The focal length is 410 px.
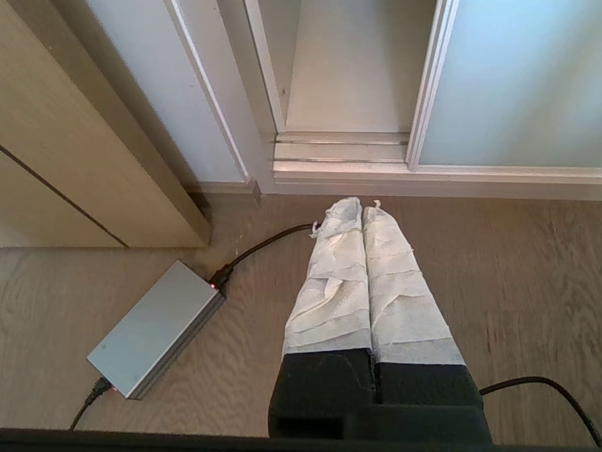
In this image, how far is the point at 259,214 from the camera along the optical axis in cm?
81.2

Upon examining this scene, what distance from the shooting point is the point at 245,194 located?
782 mm

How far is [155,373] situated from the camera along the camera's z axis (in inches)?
26.34

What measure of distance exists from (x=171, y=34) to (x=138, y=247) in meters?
0.457

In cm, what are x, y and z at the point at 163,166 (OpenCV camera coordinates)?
(-19.0, -8.3, 57.7)

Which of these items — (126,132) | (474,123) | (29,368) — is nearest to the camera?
(126,132)

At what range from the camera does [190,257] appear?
30.84 inches

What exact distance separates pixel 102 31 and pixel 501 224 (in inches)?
27.81

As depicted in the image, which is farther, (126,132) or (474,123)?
(474,123)

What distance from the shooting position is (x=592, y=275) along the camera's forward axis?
2.299 ft

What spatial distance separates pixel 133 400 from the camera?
2.235 feet

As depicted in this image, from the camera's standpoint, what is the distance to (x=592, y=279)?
2.292ft

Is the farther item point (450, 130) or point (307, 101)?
point (307, 101)

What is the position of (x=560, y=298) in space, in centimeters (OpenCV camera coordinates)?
(45.7, 12.7, 69.0)

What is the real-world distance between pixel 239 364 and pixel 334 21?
2.497 ft

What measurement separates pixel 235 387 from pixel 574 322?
0.584 metres

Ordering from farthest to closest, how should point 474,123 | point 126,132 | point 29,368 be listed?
point 29,368 → point 474,123 → point 126,132

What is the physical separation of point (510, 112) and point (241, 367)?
1.932 feet

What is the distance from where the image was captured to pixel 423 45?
865 millimetres

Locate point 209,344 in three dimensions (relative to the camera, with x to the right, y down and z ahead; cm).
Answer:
(-15.6, 20.4, 70.8)

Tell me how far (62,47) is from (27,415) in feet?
2.044

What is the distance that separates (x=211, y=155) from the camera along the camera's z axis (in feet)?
2.250

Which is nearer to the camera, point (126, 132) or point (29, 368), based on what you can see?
point (126, 132)
